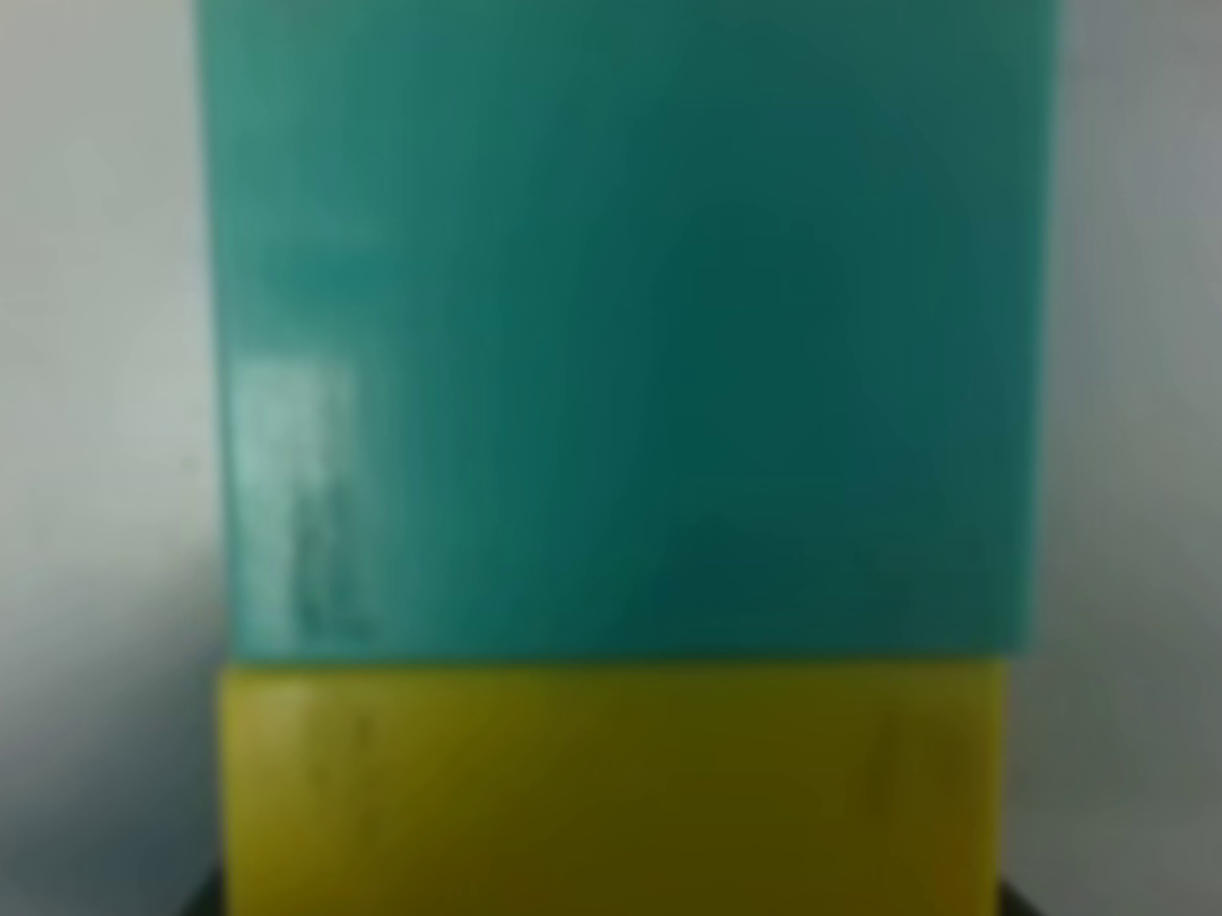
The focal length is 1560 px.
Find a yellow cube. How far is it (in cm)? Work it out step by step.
Location: (613, 901)
Endpoints: (227, 895), (994, 895)
Span in pixels = 994 - 227 = 767 px
Real span: about 4.3 cm
Depth = focal length * real span / span in pixels = 1560 * 4.3 / 767 = 8.7 cm
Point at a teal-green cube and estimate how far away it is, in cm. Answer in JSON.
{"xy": [631, 276], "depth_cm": 8.3}
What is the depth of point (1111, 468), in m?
0.117
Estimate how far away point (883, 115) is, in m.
0.082
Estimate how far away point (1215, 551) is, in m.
0.118
